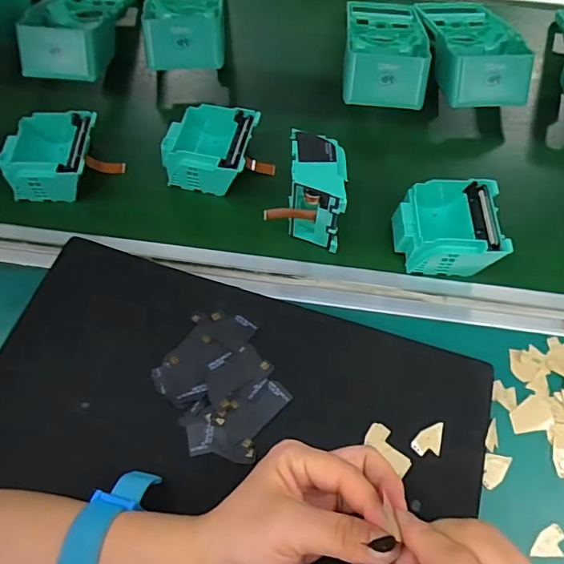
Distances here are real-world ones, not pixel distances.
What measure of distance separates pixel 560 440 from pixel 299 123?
0.348 m

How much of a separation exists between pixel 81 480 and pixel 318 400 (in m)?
0.169

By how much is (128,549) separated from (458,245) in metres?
0.299

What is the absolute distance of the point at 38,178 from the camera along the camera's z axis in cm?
40.2

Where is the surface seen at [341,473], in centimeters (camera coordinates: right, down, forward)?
(3.0, 9.7, 24.1)

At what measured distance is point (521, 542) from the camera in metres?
0.299

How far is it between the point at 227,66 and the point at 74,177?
222 millimetres

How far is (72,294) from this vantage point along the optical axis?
369 millimetres

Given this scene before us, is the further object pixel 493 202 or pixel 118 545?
pixel 493 202

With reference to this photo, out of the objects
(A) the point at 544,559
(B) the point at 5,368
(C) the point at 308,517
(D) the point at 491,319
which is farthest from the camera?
(D) the point at 491,319

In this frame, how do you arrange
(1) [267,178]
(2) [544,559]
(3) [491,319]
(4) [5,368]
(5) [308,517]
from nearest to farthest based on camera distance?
1. (5) [308,517]
2. (2) [544,559]
3. (4) [5,368]
4. (3) [491,319]
5. (1) [267,178]

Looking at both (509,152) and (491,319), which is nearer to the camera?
(491,319)

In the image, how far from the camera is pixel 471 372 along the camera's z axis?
0.343 metres

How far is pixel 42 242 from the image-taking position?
39.2 cm

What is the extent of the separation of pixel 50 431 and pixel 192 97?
350mm

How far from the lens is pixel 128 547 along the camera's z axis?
238mm

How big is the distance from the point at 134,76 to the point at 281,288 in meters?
0.310

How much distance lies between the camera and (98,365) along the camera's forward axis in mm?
364

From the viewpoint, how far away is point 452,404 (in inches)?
13.14

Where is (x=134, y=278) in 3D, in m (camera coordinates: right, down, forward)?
(-0.115, -0.003, 0.369)

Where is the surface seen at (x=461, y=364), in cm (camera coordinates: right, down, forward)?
(13.1, 6.1, 34.7)

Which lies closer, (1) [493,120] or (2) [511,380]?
(2) [511,380]

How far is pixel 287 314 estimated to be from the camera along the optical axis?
360 mm
